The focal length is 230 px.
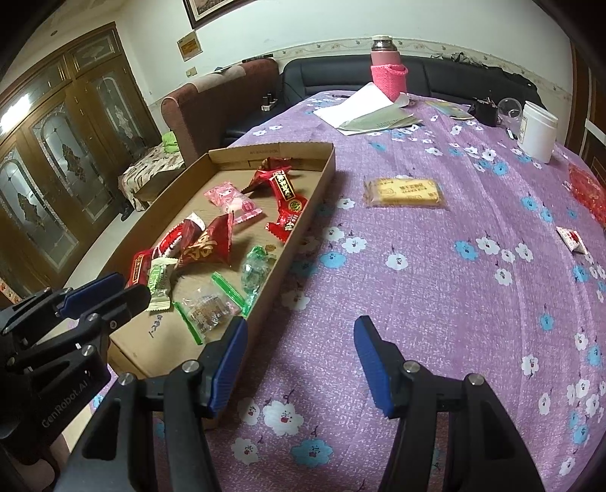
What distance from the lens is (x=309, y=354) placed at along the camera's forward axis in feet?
0.489

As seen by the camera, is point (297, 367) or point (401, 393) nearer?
point (401, 393)

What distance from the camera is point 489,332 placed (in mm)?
124

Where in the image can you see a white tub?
[538, 130]

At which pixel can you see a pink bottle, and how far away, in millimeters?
(388, 71), 350 millimeters

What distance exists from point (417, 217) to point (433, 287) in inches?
3.16

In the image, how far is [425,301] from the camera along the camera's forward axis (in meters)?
0.153

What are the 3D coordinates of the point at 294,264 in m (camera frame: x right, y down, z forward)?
(-0.004, 0.003, 0.199)

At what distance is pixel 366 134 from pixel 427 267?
26.7cm

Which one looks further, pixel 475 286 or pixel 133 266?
pixel 133 266

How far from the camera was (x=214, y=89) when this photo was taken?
40.36 inches

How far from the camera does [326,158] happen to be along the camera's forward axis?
0.262m

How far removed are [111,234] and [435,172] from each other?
294.5cm

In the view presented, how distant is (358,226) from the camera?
0.699 feet

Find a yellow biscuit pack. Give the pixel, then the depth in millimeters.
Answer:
(403, 192), 216 millimeters

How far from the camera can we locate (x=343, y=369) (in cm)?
13.8

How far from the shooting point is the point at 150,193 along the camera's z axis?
1105 mm

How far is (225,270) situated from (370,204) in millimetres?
155

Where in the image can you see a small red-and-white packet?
(572, 239)

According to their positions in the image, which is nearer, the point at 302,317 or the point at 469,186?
the point at 302,317

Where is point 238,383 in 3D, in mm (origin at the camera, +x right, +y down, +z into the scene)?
(-42, 85, 143)
